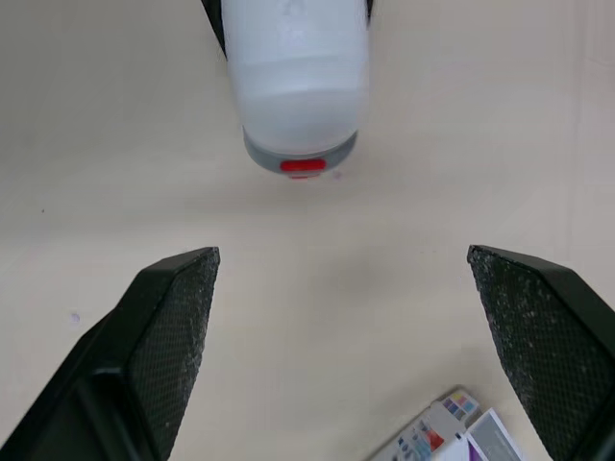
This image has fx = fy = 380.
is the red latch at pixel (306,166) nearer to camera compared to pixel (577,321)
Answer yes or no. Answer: no
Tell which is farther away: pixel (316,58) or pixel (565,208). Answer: pixel (565,208)
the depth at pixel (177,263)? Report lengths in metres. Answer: approx. 0.08m
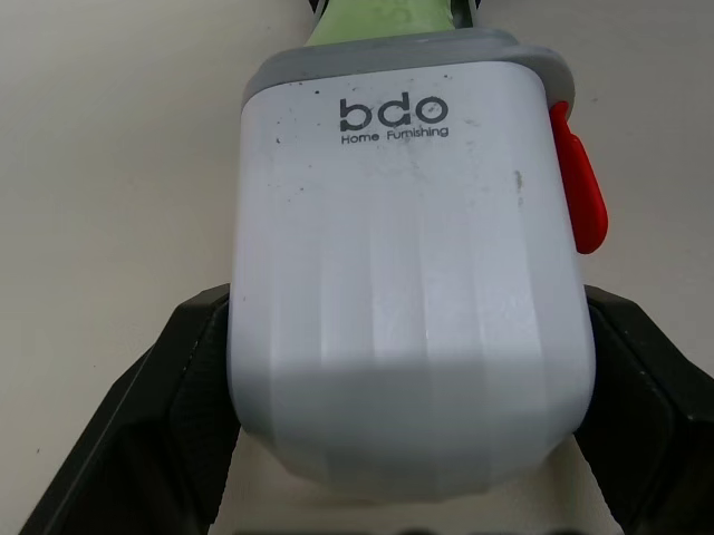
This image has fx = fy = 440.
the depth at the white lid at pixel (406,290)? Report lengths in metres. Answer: approx. 0.07m
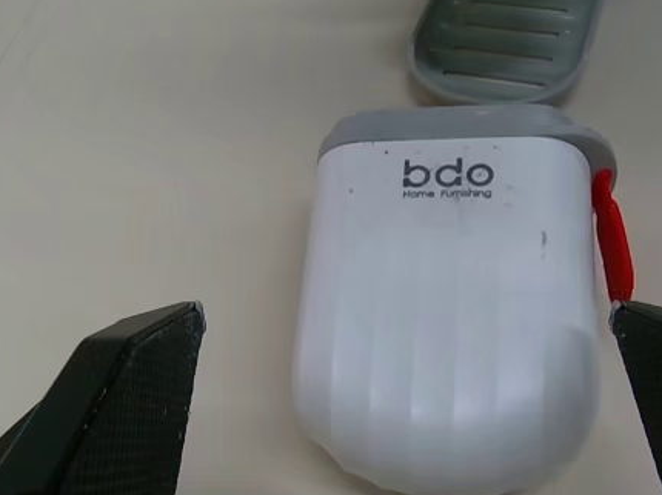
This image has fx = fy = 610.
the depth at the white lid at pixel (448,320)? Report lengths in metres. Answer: approx. 0.11m
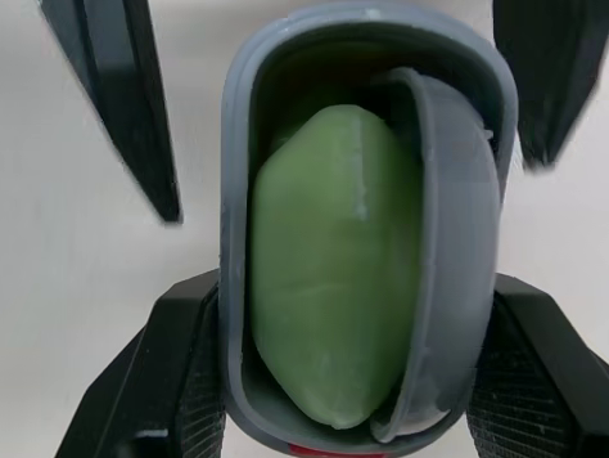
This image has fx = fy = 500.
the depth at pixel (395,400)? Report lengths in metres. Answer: approx. 0.07m
